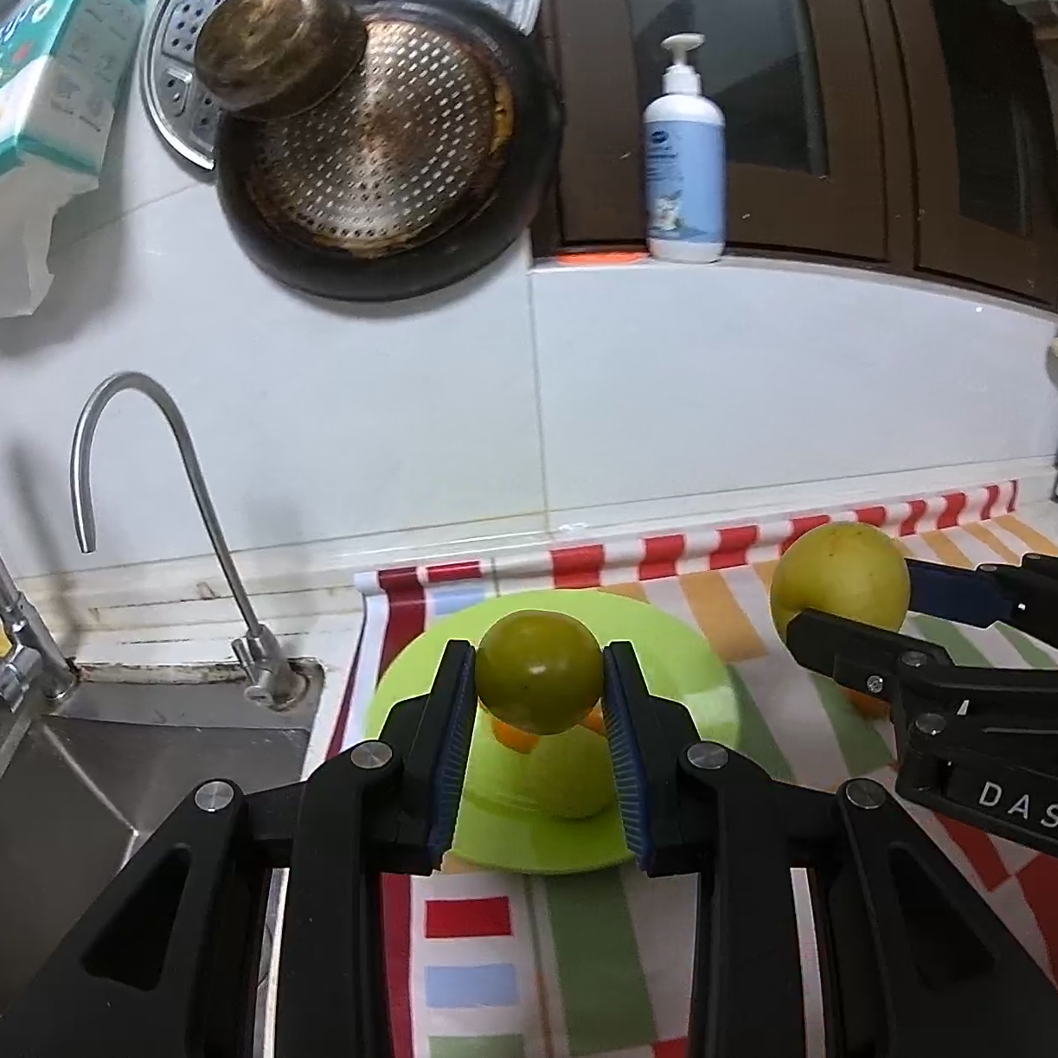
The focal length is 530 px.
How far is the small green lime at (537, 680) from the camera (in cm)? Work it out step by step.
Real size ≈ 2.8 cm
Opposite edges: (531, 733), (546, 610)
Size in pixels = √((546 - 531)² + (733 - 610)²) = 124 px
Distance from the camera = focal length × real size / size in pixels = 530 × 2.8 / 124 = 12.0 cm
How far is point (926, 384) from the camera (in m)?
0.403
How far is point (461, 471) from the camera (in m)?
0.396
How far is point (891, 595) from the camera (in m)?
0.135
